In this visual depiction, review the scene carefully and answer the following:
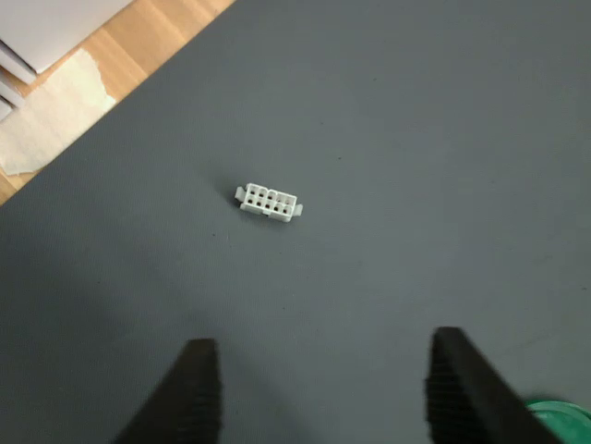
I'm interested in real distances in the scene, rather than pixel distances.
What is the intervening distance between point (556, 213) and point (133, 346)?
22.0cm

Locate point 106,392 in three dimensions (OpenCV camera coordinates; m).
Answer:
(-0.088, 0.080, 0.263)

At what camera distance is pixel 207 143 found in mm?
274

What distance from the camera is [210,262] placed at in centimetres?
27.1

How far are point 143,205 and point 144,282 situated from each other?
3.7cm

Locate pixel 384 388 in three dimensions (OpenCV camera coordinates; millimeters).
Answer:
(43, 82, 276)

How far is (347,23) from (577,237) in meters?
0.159

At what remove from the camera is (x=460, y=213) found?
284 mm

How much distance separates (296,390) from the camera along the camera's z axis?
0.271m

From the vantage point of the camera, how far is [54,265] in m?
0.265

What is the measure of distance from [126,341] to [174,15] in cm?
16.0

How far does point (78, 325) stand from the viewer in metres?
0.264

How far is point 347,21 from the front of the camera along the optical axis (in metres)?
0.283

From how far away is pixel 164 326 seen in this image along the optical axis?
0.877 feet

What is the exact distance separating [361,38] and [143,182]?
130mm

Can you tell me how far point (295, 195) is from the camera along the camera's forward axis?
277mm

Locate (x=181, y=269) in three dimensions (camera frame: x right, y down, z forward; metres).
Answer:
(-0.055, 0.023, 0.270)

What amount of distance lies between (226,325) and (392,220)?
0.097 meters
